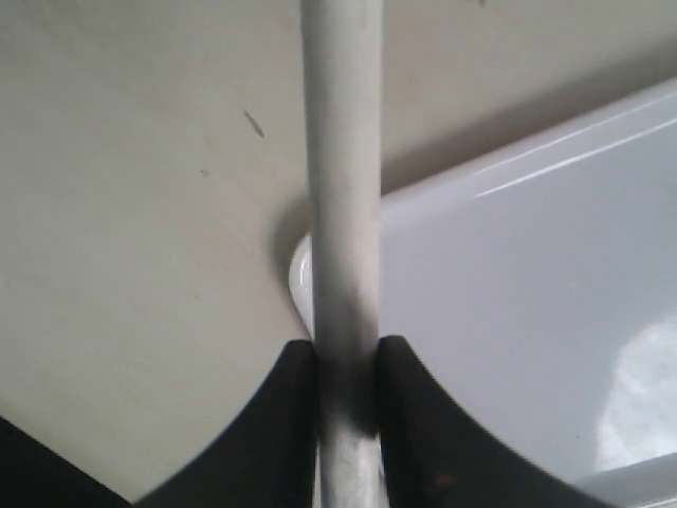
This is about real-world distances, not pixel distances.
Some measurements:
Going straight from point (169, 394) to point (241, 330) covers 5.5 cm.
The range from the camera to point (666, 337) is 23.7 cm.
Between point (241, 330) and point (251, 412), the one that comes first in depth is point (251, 412).
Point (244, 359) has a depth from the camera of 26.1 cm.
